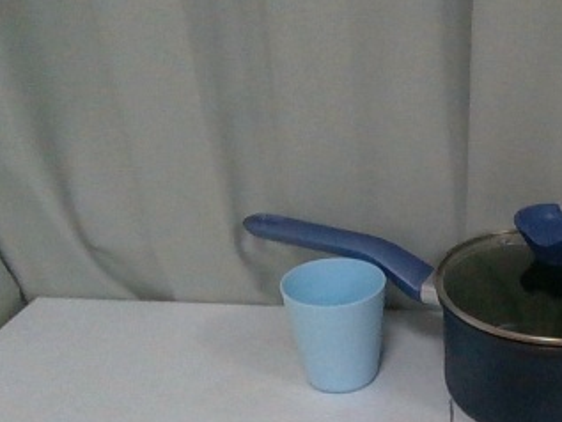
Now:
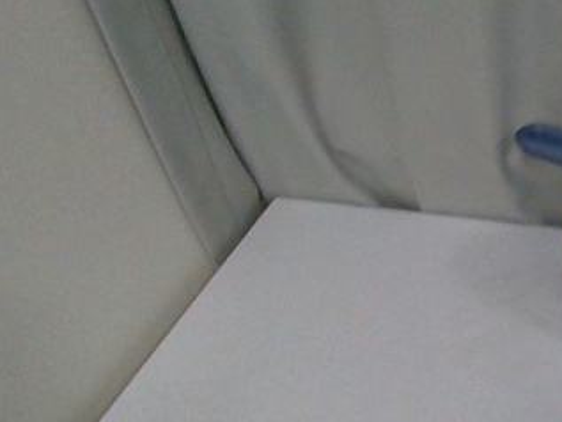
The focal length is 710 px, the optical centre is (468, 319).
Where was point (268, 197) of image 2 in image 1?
[29, 296]
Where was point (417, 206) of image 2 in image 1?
[171, 296]
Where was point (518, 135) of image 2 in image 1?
[245, 221]
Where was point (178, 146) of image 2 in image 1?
out of view
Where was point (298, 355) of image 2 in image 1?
[46, 410]
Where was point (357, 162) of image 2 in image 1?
[114, 257]
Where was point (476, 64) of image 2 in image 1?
[206, 165]
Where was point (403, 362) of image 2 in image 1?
[146, 406]
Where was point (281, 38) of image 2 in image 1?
[41, 146]
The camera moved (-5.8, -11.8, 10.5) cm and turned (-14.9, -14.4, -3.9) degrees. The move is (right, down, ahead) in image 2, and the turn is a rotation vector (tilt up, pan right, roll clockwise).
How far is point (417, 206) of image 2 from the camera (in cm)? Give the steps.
In image 1: (171, 296)
Lens distortion: small
Without the rotation = (171, 296) rotated by (14.9, 14.4, 3.9) degrees = (365, 99)
Shift in y = 99 − 206 = -107 px
Pixels from centre = 99 − 319 = -220 px
Depth = (focal length × move down − pixels from centre × move ahead) / shift = (710 × (-11.8) − (-220) × 10.5) / (-107) = (-8378 − (-2310)) / (-107) = -6068 / (-107) = 56.7 cm
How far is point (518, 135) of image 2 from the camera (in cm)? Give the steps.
In image 1: (245, 221)
Lens distortion: small
Without the rotation = (245, 221) rotated by (14.9, 14.4, 3.9) degrees = (436, 20)
Shift in y = 20 − 135 = -115 px
Pixels from centre = 20 − 319 = -299 px
Depth = (focal length × move down − pixels from centre × move ahead) / shift = (710 × (-11.8) − (-299) × 10.5) / (-115) = (-8378 − (-3139.5)) / (-115) = -5238.5 / (-115) = 45.6 cm
